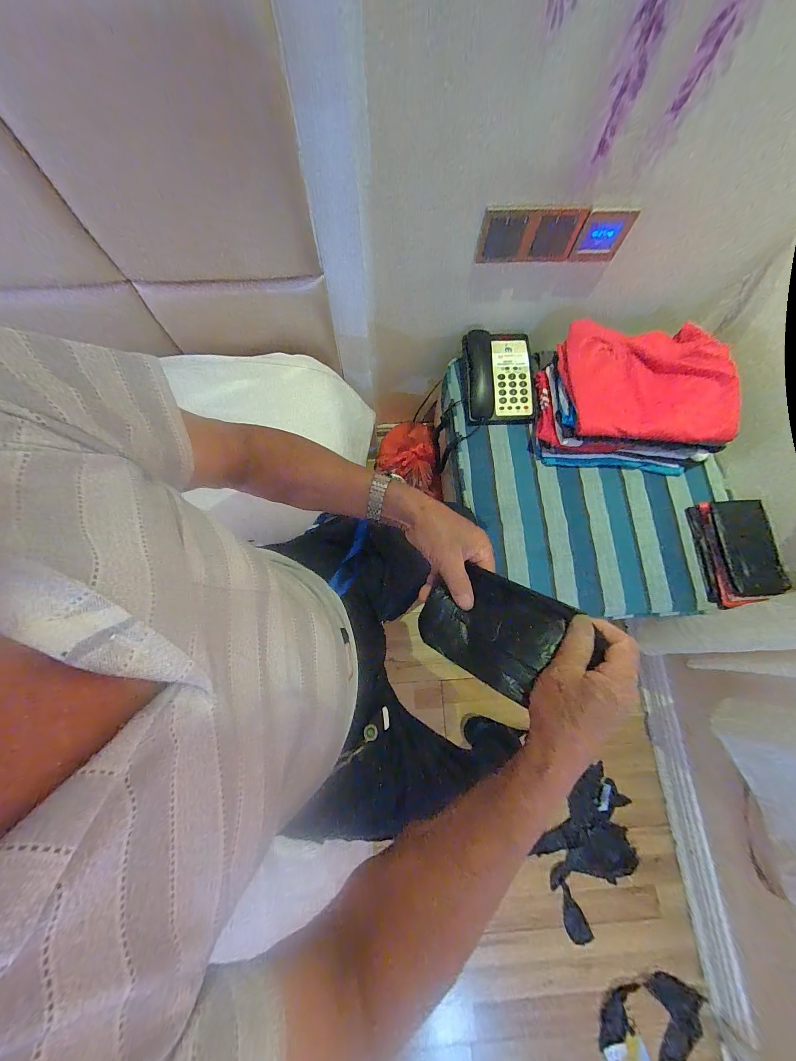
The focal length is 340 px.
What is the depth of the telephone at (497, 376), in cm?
75.8
